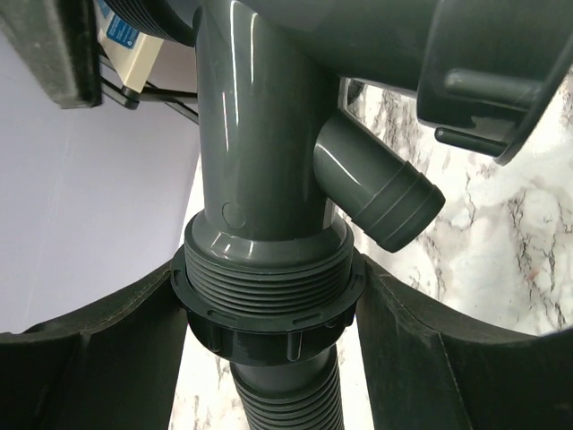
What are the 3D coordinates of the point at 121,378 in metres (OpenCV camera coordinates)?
(-0.040, 0.038, 0.084)

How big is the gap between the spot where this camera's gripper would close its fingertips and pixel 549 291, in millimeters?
273

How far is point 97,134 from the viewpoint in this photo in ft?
2.042

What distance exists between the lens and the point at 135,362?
9.1 centimetres

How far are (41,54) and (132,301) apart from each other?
0.201ft

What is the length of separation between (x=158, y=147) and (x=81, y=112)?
5.66 inches

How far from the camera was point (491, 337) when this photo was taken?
0.065 metres

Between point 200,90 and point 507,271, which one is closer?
point 200,90

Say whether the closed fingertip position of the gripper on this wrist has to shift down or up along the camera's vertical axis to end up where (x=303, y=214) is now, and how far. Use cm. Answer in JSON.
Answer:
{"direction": "up", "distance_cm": 2.0}

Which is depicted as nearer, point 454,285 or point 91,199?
point 454,285

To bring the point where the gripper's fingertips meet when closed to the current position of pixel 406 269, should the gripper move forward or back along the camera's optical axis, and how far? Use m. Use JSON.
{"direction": "forward", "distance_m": 0.236}

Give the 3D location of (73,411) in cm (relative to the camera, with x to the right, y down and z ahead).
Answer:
(-4.1, 3.7, 6.7)

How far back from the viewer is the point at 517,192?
323 mm

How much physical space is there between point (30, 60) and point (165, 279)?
0.225ft

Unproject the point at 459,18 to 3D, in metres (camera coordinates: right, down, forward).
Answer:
(0.030, -0.035, 0.061)

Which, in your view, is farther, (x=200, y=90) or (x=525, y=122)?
(x=200, y=90)

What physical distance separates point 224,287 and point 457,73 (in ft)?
0.248

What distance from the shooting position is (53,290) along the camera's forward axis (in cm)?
59.5

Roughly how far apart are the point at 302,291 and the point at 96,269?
2.142 feet

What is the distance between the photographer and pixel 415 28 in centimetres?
6.6

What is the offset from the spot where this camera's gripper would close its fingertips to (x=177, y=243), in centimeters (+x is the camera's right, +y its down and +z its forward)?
(-23.1, 3.2, 60.0)

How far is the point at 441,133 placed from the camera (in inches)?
3.11

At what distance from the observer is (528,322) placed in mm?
300

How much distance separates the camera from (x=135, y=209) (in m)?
0.681

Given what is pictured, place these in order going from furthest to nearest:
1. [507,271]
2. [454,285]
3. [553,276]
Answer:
[454,285]
[507,271]
[553,276]

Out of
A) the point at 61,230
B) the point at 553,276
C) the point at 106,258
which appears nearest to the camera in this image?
the point at 553,276

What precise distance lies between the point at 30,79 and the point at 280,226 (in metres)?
0.650
